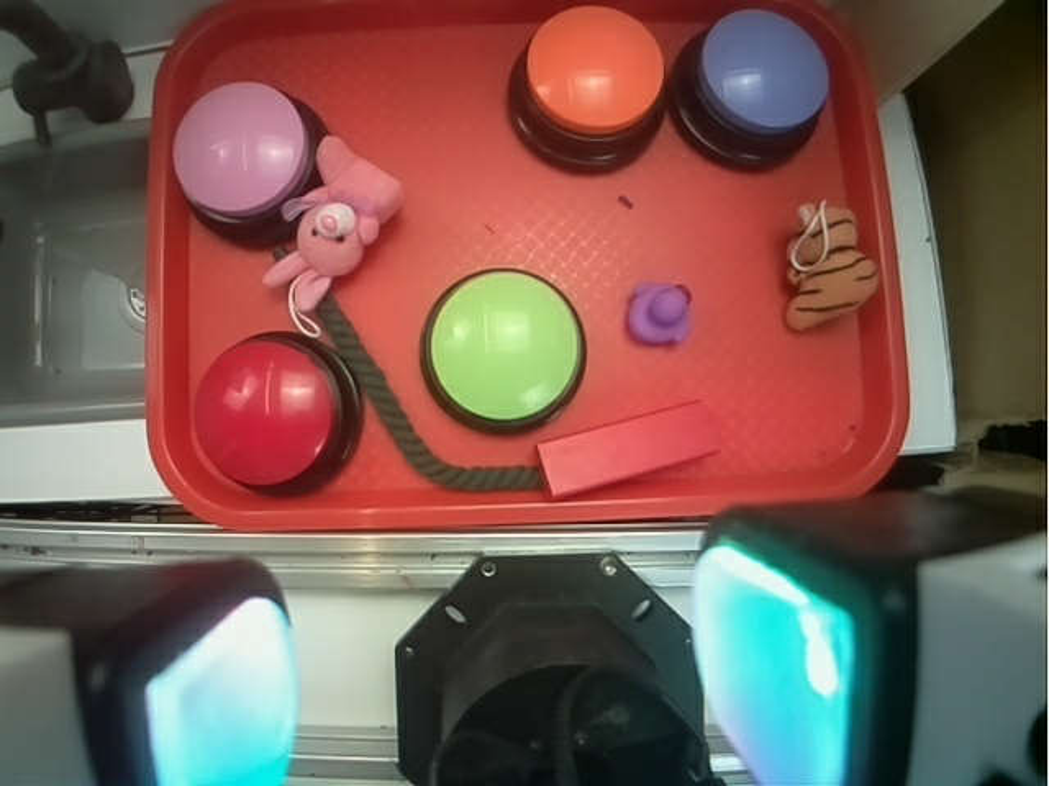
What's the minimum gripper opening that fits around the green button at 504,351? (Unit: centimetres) 8.0
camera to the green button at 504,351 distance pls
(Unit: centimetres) 26.2
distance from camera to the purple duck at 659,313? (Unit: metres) 0.271
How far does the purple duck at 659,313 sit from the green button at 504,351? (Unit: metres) 0.081
